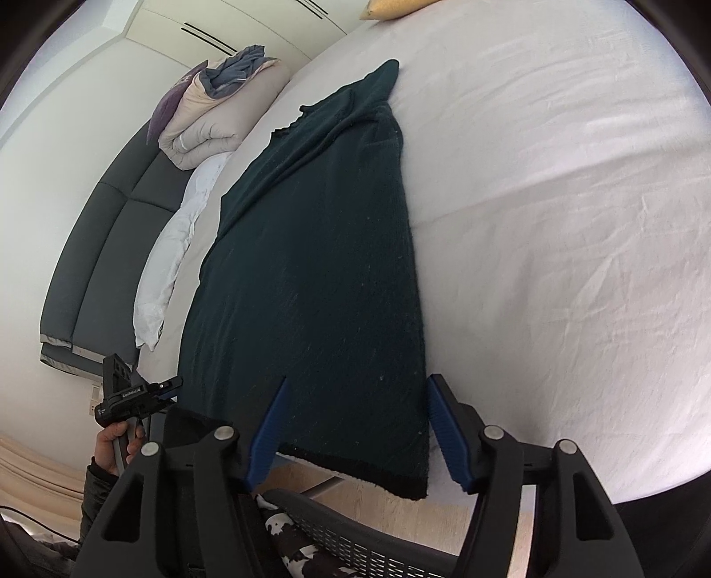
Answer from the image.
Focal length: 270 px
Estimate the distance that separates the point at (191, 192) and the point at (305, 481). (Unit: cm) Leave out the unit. 141.2
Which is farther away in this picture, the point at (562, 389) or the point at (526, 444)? point at (562, 389)
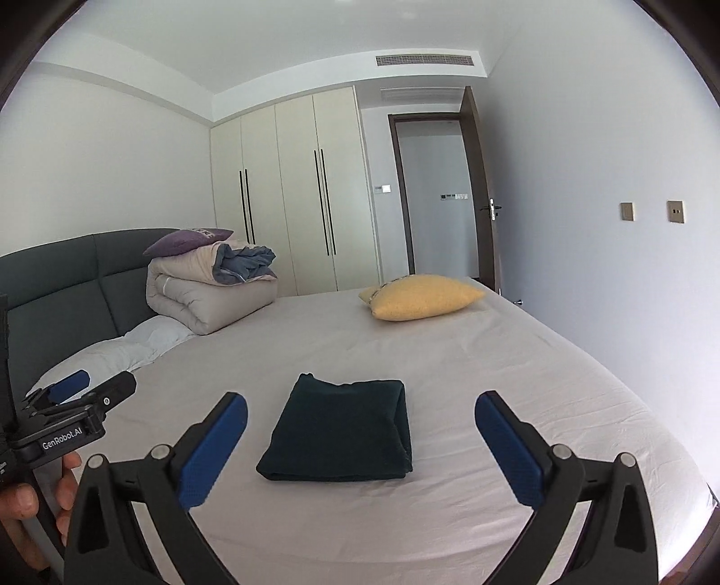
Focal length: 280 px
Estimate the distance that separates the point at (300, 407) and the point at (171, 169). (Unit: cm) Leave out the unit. 257.5
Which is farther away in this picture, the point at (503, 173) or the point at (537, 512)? point at (503, 173)
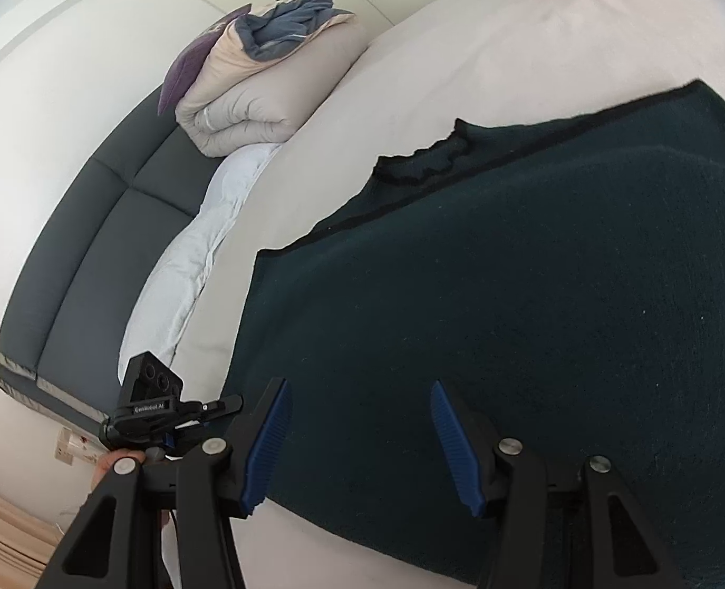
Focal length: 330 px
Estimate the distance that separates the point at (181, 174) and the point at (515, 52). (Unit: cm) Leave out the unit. 138.0
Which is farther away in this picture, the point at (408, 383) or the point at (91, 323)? point at (91, 323)
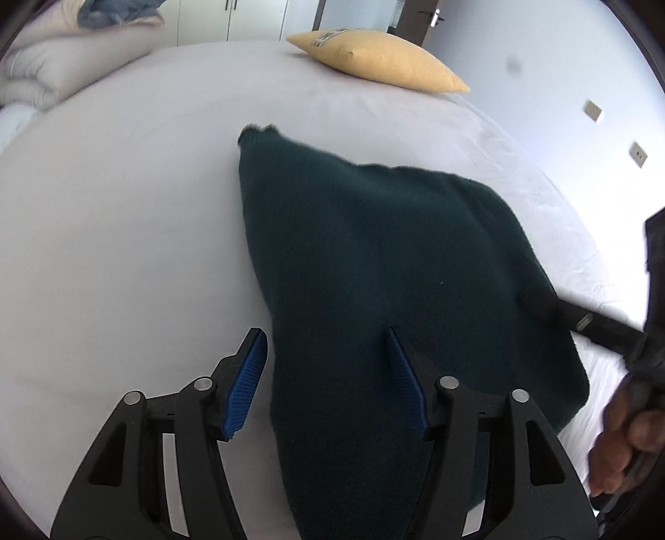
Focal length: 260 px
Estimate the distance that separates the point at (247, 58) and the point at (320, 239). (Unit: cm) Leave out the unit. 76.2
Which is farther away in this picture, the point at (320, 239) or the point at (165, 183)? point at (165, 183)
